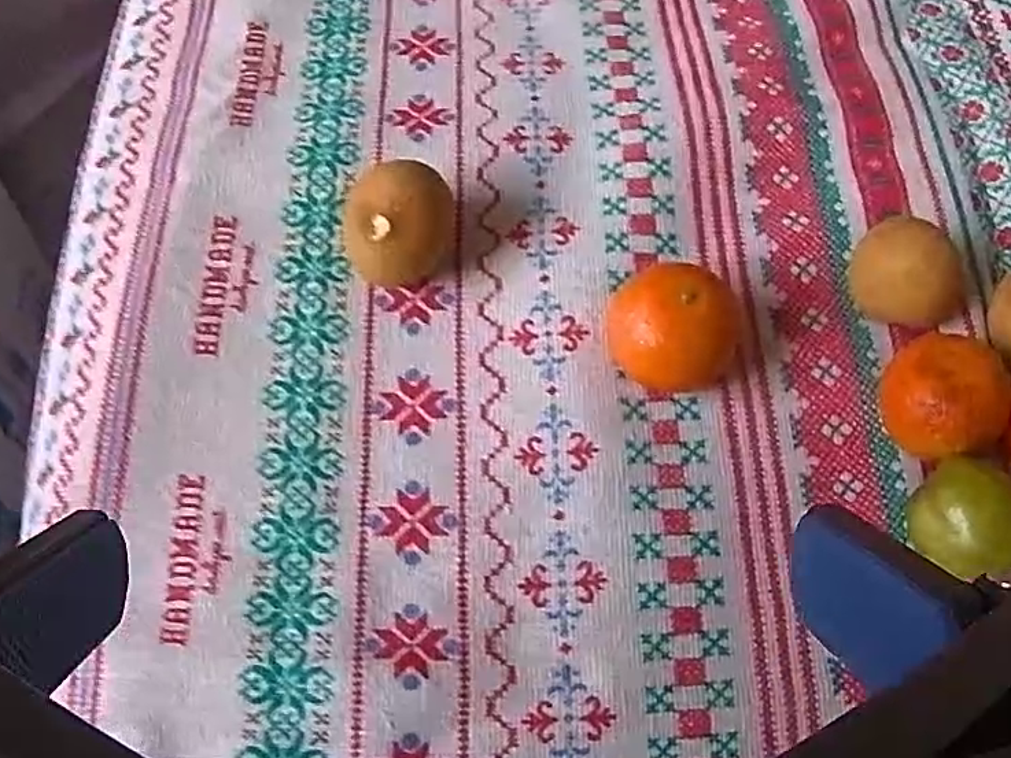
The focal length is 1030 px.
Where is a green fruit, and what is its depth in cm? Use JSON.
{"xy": [974, 516], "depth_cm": 19.4}
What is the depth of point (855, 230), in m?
0.259
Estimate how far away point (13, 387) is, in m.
0.543
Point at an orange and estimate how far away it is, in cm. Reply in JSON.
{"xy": [943, 392], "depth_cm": 20.9}
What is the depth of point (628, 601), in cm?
20.8
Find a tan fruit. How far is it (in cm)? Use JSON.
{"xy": [394, 232], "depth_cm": 23.8}
